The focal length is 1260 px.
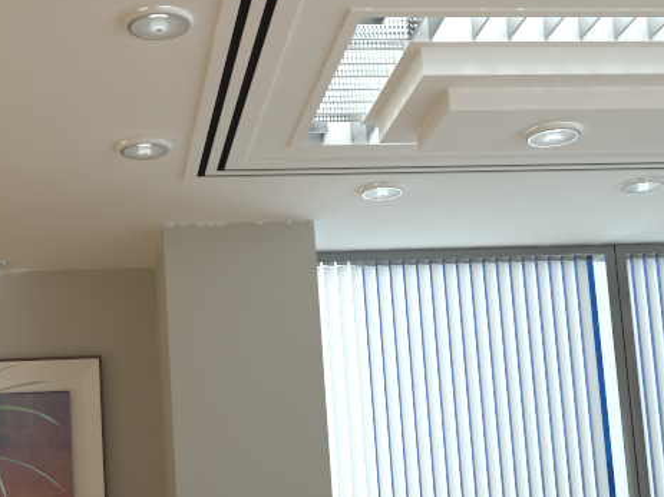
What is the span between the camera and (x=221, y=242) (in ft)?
21.6

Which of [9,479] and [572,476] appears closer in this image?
[9,479]

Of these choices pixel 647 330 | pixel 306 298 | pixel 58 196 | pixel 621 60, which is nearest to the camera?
pixel 621 60

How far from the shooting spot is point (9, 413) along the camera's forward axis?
7027 mm

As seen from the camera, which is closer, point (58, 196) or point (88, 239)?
point (58, 196)

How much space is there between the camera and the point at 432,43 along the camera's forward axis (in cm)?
458

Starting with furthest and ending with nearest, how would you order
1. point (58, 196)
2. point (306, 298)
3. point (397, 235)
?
point (397, 235)
point (306, 298)
point (58, 196)

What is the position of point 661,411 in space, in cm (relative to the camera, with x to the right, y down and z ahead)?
(196, 98, 759)

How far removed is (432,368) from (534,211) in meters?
1.16

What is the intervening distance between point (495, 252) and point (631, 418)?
1.26m

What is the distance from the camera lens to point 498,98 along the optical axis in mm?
4759

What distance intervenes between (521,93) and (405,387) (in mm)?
2927

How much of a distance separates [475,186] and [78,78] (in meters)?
2.38

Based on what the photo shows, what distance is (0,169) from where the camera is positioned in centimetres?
553

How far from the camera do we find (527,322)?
25.1ft

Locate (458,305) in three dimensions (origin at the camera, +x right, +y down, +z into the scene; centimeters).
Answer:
(75, 35, 756)

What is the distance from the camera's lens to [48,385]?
23.4 ft

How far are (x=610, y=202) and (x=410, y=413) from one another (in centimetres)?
164

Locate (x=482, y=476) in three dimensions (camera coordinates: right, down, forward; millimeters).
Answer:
(876, 1325, 7309)

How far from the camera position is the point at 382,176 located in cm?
601

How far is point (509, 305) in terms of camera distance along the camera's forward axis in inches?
300

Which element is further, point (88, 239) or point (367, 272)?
point (367, 272)

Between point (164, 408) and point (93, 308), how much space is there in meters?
0.77
